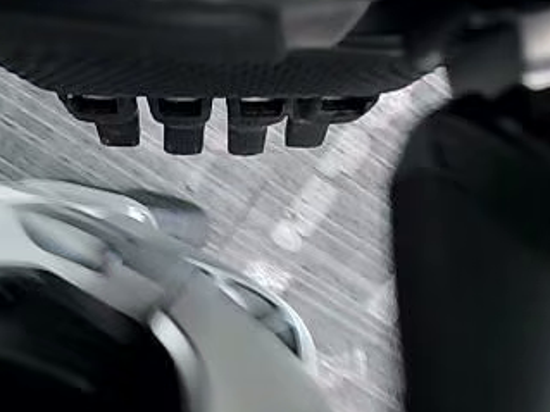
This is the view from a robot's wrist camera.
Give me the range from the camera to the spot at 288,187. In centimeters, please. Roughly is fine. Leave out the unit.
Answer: 60
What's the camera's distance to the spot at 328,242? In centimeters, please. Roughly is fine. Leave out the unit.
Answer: 62
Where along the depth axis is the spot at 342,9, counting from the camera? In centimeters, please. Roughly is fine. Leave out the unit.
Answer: 5
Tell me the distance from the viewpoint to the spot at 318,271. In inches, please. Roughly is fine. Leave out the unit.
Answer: 25
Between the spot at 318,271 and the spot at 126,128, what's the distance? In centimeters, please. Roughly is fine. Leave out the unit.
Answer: 51
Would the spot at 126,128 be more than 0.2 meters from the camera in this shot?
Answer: no
